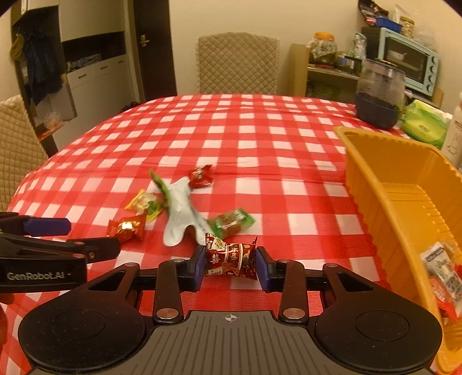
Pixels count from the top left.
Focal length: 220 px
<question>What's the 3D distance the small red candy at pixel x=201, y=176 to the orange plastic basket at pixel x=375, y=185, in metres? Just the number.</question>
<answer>0.184</answer>
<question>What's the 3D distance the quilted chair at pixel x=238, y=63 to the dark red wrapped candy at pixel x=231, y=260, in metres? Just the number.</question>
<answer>1.096</answer>
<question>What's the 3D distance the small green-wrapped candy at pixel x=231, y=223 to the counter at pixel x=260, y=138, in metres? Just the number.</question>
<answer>0.196</answer>
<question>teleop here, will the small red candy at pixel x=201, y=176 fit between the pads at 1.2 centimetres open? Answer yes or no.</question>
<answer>No.</answer>
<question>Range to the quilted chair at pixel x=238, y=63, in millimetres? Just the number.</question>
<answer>949</answer>
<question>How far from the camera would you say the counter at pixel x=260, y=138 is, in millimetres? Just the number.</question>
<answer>342</answer>
